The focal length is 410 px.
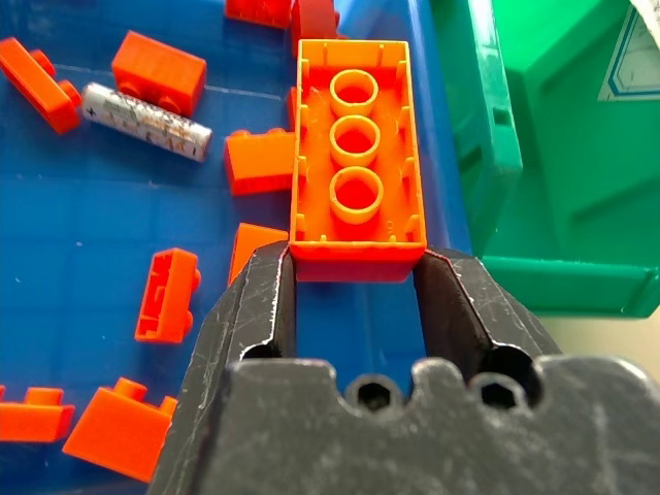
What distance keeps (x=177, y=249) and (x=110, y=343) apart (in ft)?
0.139

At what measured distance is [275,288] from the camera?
71 mm

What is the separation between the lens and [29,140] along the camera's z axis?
6.34 inches

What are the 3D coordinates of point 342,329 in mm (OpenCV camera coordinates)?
(7, 34, 170)

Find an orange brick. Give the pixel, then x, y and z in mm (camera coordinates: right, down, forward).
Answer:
(357, 155), at (7, -21, 92)

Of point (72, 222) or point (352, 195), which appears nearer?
point (352, 195)

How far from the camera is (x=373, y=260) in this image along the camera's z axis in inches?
3.56

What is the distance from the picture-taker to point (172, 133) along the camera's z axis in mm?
167

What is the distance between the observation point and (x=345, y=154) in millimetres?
92

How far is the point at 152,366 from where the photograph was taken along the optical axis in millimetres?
144

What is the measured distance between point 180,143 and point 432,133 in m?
0.102

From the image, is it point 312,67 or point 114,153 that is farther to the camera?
point 114,153

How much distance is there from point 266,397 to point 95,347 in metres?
0.120

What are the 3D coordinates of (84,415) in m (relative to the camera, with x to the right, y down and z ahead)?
(-0.072, 0.050, 0.120)

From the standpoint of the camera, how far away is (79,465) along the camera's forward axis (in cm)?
12.7

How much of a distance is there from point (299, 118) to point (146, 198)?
0.098 metres

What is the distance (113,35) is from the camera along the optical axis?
191 mm

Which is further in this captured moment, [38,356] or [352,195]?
[38,356]
